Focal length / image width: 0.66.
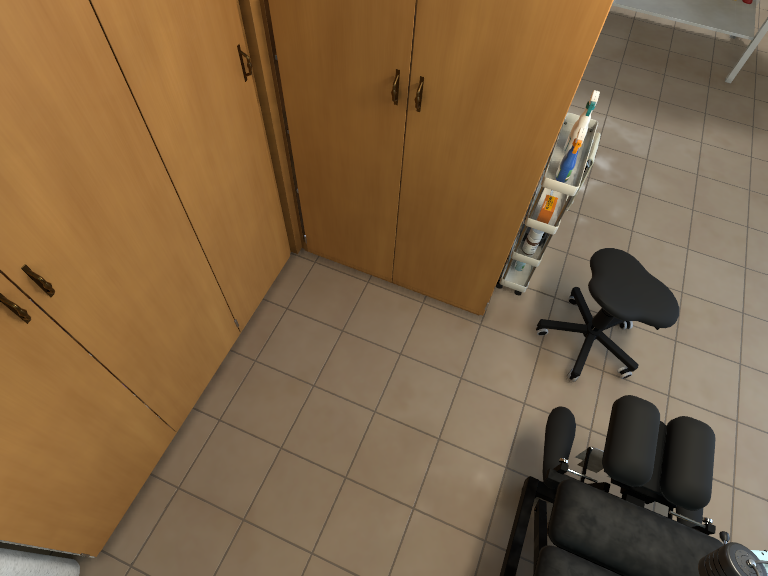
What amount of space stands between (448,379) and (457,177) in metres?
0.974

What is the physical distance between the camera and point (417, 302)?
8.478ft

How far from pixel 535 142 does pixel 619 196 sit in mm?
1674

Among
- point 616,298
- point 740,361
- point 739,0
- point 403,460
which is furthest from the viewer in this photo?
point 739,0

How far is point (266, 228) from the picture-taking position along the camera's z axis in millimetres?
2291

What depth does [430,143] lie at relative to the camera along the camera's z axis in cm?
177.4

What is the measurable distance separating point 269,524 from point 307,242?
131.2 cm

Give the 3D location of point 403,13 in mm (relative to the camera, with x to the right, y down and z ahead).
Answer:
(54, -767, 1436)

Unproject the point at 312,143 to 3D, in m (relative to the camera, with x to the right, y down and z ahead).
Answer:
(-0.280, -0.566, 2.014)

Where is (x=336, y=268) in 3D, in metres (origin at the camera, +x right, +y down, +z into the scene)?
(-0.247, -0.102, 2.675)

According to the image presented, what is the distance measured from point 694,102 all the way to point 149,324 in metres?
3.652

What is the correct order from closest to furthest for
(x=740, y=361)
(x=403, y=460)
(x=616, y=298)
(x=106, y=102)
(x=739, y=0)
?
(x=106, y=102) → (x=616, y=298) → (x=403, y=460) → (x=740, y=361) → (x=739, y=0)

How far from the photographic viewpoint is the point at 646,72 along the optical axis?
3.635 m

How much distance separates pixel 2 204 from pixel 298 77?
40.35 inches

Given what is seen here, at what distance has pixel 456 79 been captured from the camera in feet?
5.035

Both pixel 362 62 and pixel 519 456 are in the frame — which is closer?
pixel 362 62

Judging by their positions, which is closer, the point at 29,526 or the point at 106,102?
the point at 106,102

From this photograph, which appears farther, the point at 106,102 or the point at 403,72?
the point at 403,72

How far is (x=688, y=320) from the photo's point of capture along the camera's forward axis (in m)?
2.582

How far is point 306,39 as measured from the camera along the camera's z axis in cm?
163.5

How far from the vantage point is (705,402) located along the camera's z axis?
7.731ft

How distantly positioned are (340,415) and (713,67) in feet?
11.915

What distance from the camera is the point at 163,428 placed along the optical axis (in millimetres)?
2054
